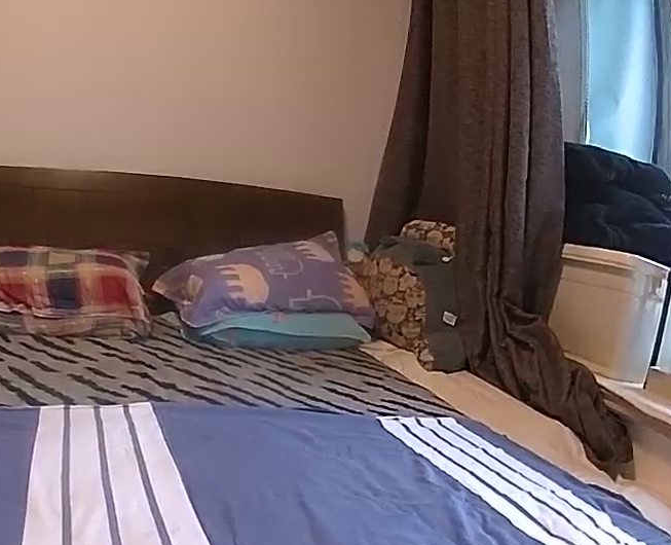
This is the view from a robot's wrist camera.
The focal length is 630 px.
What is the direct line distance between pixel (x=204, y=259) and pixel (x=590, y=198)? Use feet. Answer: 3.9ft
I need to know which of pixel (x=347, y=463) and pixel (x=190, y=117) is farther from the camera. Answer: pixel (x=190, y=117)
How far is pixel (x=135, y=57) from me, looking through this camera? Use feet. Answer: 7.0ft
